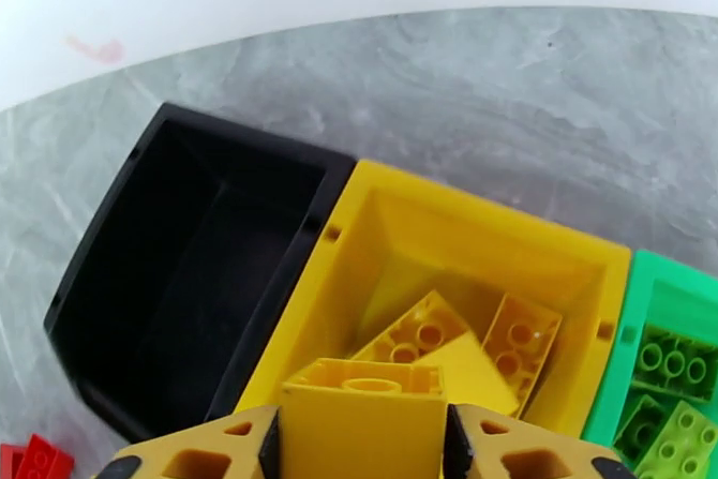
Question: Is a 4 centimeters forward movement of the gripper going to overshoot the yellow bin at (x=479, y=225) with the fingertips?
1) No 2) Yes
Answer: 1) No

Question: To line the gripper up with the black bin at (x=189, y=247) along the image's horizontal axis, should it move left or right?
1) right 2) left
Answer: 2) left

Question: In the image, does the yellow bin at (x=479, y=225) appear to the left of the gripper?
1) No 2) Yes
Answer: 1) No

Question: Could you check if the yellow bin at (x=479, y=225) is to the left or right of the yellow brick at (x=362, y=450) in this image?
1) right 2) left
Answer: 1) right

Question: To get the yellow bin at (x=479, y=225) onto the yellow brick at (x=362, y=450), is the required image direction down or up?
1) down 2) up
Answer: 1) down

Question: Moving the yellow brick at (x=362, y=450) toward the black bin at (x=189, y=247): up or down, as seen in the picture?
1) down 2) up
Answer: 2) up

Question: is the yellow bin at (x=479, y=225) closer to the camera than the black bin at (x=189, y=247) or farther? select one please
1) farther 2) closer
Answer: 2) closer

